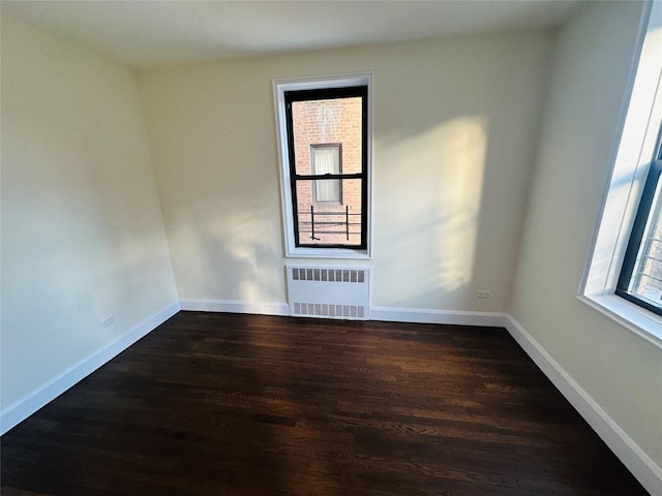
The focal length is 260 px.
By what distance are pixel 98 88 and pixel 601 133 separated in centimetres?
367

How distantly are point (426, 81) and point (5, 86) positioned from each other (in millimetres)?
2898

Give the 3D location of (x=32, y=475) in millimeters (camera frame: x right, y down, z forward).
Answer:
(-1593, 1217, 1365)

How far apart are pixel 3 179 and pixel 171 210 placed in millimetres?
1239

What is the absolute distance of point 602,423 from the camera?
1.47 meters

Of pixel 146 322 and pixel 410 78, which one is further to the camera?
pixel 146 322

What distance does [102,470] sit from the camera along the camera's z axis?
4.54 feet

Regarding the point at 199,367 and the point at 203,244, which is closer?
the point at 199,367

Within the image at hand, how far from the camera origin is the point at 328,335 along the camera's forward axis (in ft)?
8.32

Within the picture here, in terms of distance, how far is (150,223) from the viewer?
267 cm

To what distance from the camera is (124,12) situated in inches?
65.4

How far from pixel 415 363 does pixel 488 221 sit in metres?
1.43

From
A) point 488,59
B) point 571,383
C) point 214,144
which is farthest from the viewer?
point 214,144

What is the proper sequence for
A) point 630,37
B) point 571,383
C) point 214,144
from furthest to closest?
point 214,144
point 571,383
point 630,37

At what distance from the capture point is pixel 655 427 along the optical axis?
1214mm

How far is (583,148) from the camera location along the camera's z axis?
1.67 metres

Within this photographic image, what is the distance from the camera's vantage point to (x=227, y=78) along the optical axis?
93.8 inches

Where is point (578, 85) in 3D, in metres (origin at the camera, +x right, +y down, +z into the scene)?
(1.67, -1.10, 1.72)

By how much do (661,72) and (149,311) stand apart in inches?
164

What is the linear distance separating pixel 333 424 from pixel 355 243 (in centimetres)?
171

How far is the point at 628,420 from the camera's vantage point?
1.34m

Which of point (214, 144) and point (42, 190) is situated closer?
point (42, 190)

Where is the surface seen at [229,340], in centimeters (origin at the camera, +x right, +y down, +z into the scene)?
(-99, 90, 249)
